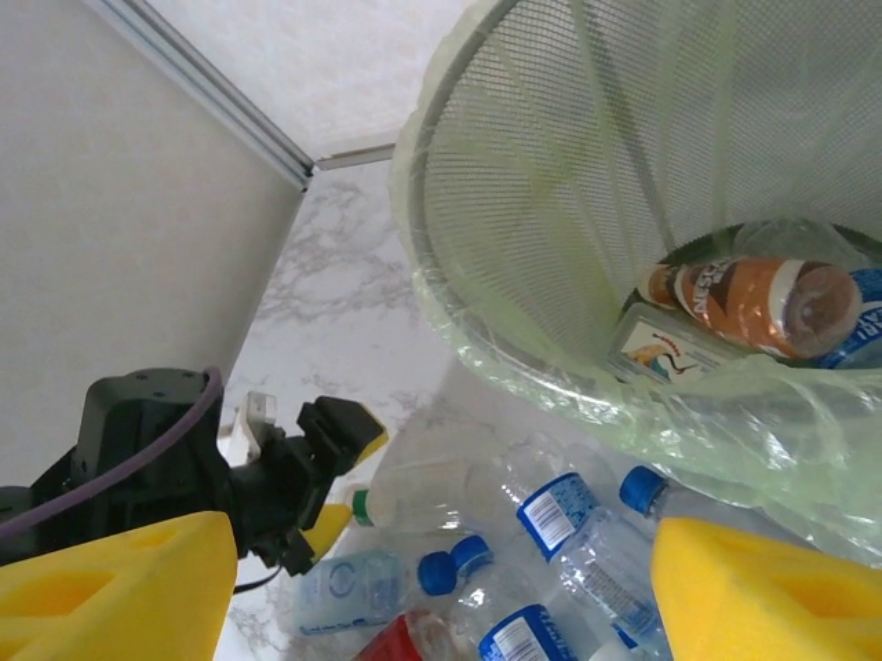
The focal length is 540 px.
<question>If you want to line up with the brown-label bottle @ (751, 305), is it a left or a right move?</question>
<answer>Right, no doubt.</answer>
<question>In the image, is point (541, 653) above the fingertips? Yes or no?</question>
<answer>No.</answer>
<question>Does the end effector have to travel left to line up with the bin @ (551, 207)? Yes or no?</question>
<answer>No</answer>
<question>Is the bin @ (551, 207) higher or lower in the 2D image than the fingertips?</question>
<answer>In the 2D image, the bin @ (551, 207) appears higher than the fingertips.</answer>
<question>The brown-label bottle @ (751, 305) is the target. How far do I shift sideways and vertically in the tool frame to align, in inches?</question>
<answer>The gripper should go 7.1 inches right and 1.8 inches down.</answer>
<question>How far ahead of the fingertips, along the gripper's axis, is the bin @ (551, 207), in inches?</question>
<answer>Around 11.1 inches forward.</answer>
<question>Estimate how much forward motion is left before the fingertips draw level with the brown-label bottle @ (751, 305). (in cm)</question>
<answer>Looks like 23.0 centimetres.</answer>
